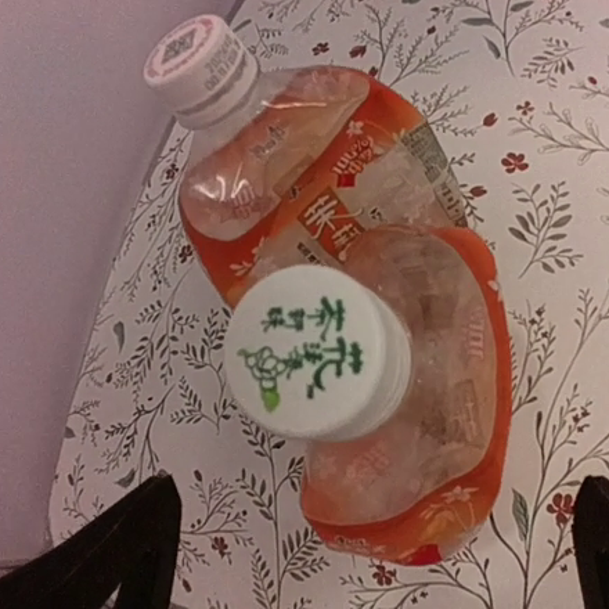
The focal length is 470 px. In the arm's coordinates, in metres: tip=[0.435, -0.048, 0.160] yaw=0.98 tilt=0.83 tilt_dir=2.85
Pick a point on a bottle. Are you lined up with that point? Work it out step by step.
Bottle: at (377, 360)
Where the gripper would land, going straight down: (401, 498)
Error right in the picture ≈ 0.010 m (measured parallel to the ground, though from here the point appears left of the landing spot)
Error up in the picture ≈ 0.028 m
Picture right, in the arm's axes = (cos(yaw), sin(yaw)) = (cos(0.98), sin(0.98)) = (0.557, 0.830)
Picture up, in the arm's axes = (-sin(yaw), cos(yaw)) = (-0.830, 0.557)
Move = error right × picture right + error up × picture up = 0.010 × (0.557, 0.830) + 0.028 × (-0.830, 0.557) = (-0.018, 0.024) m
Goal = tip + move = (0.435, -0.048) + (-0.018, 0.024) = (0.417, -0.024) m
Length of the move = √((-0.018)² + 0.024²) = 0.030 m
Lined up (within 0.02 m)? 0.030 ≥ 0.02, so no
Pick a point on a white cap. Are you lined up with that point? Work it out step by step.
White cap: at (316, 346)
Where the gripper would land, going straight down: (401, 498)
Error right in the picture ≈ 0.001 m
Error up in the picture ≈ 0.031 m
Picture right, in the arm's axes = (cos(yaw), sin(yaw)) = (cos(0.98), sin(0.98)) = (0.557, 0.830)
Picture up, in the arm's axes = (-sin(yaw), cos(yaw)) = (-0.830, 0.557)
Move = error right × picture right + error up × picture up = 0.001 × (0.557, 0.830) + 0.031 × (-0.830, 0.557) = (-0.025, 0.018) m
Goal = tip + move = (0.435, -0.048) + (-0.025, 0.018) = (0.410, -0.030) m
Length of the move = √((-0.025)² + 0.018²) = 0.031 m
Lined up (within 0.02 m)? 0.031 ≥ 0.02, so no
